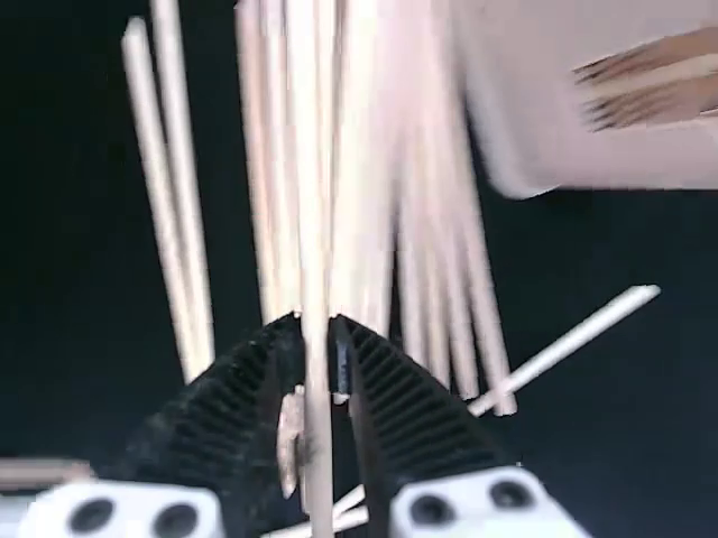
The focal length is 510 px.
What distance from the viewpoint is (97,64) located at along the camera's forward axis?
0.578ft

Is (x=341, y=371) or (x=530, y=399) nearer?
(x=341, y=371)

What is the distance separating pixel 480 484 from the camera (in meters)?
0.078

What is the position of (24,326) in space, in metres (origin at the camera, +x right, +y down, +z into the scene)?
(-0.117, 0.023, 0.182)

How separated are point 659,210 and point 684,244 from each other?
25 mm

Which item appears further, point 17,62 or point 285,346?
point 17,62

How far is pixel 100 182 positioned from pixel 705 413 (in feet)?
1.028

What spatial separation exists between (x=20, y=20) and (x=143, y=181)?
6.4 cm

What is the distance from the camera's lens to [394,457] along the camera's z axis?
88mm

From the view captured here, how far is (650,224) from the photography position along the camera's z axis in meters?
0.247

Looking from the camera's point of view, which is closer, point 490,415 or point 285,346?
point 285,346

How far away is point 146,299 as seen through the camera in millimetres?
192

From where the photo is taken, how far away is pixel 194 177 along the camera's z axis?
0.189 m

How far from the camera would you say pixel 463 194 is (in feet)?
0.714

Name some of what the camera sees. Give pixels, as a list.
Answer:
- chopstick (309,202)

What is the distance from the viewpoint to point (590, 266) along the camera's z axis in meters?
0.241

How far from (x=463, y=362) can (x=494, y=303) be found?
3.0 cm

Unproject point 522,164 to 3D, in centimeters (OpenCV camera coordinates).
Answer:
(7.3, -4.2, 22.0)
